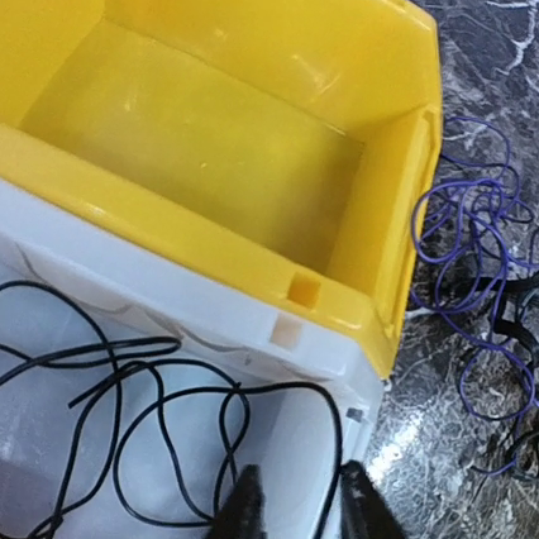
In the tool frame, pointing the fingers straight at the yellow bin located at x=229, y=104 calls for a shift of 1.2 in to the left and 2.8 in up.
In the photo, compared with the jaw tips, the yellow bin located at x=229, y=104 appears higher.
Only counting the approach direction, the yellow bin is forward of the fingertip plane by 5.3 in.
